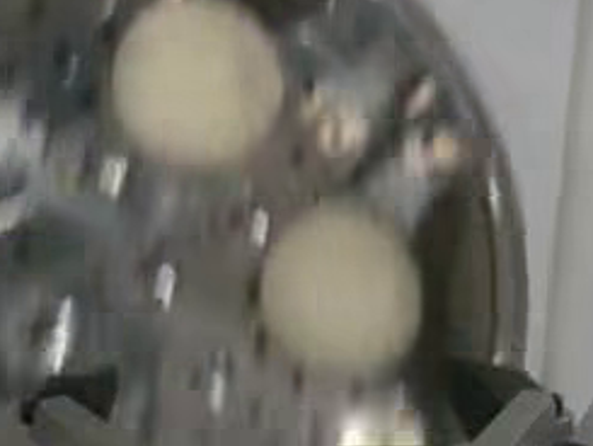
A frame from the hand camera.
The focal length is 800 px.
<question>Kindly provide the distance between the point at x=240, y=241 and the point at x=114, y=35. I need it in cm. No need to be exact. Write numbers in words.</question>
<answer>Eleven centimetres</answer>
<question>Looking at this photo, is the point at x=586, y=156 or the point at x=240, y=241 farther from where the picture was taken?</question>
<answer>The point at x=586, y=156</answer>
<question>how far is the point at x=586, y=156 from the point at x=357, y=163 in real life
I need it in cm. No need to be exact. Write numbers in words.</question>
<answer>Thirty-four centimetres</answer>
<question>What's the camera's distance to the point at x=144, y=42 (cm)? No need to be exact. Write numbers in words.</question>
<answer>Thirty-three centimetres</answer>
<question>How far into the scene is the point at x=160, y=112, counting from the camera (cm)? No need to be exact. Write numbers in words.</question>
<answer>Thirty-three centimetres</answer>
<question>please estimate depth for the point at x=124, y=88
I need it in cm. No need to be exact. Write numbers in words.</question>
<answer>Thirty-four centimetres</answer>
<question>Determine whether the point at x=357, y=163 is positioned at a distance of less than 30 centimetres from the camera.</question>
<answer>No</answer>
